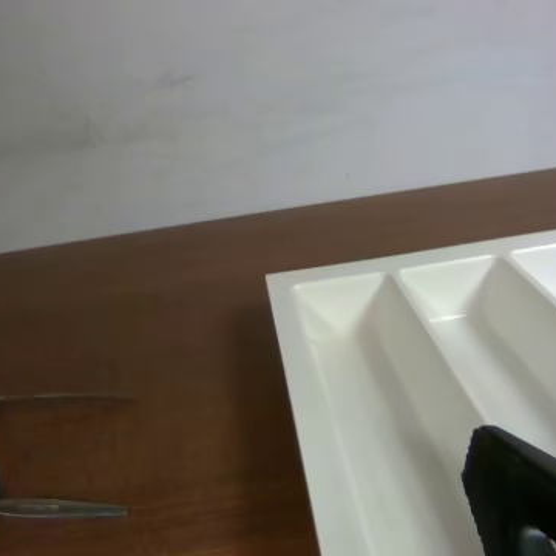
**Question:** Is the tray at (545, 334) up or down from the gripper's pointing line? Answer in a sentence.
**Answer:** To aim directly at the tray at (545, 334), the end effector must shift, in its own frame, down.

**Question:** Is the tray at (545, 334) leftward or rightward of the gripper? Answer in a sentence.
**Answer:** To grasp the tray, the jaws have to slide right.

